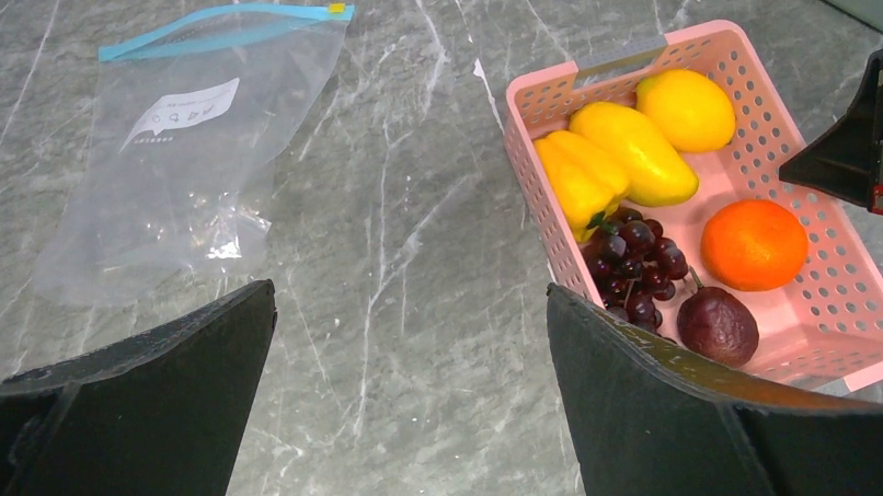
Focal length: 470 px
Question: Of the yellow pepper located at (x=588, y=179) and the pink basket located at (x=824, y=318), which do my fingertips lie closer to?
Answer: The yellow pepper.

